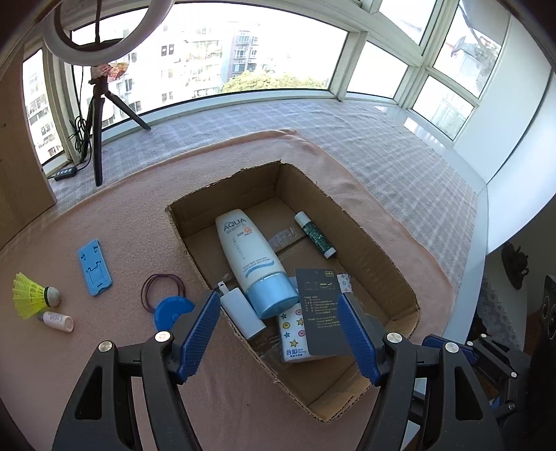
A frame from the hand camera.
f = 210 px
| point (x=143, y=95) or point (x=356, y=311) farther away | point (x=143, y=95) |
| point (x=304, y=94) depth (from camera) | 65.3 centimetres |
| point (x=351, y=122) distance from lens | 61.2 centimetres |
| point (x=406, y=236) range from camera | 33.7 centimetres |
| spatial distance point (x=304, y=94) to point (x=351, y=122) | 19.7 centimetres |
